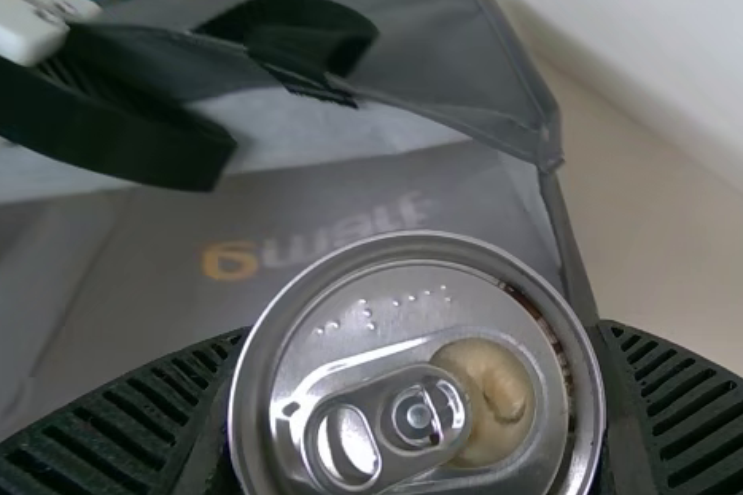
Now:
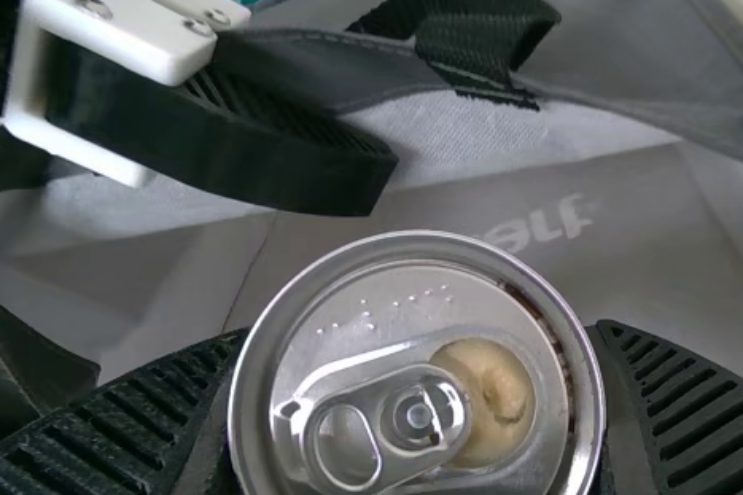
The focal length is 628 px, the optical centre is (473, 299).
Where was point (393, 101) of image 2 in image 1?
[233, 94]
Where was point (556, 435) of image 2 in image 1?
moved
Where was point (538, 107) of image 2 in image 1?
[357, 106]
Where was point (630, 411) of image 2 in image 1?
on the gripper
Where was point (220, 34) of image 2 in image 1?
[71, 25]
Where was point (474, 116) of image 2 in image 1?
[305, 111]
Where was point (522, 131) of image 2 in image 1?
[347, 126]
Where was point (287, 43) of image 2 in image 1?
[135, 38]
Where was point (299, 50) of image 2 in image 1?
[147, 44]
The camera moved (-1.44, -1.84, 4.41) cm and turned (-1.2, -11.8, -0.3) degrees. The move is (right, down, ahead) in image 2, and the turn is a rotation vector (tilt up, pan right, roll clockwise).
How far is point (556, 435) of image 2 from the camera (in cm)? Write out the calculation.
Match in image 1: it moved, so can't triangulate
Depth by eye ≈ 9.3 cm
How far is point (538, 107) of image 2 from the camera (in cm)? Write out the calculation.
Match in image 1: (357, 106)
Lens distortion: small
Without the rotation = (357, 106) rotated by (1.2, 11.8, 0.3) degrees = (488, 94)
Shift in x = 488 - 538 = -50 px
Pixels from centre = 488 - 473 = 15 px
Depth = (focal length × move right - pixels from centre × move ahead) / shift = (628 × (-1.44) - 15 × 4.41) / (-50) = (-904.32 - 66.15) / (-50) = -970.47 / (-50) = 19.4 cm
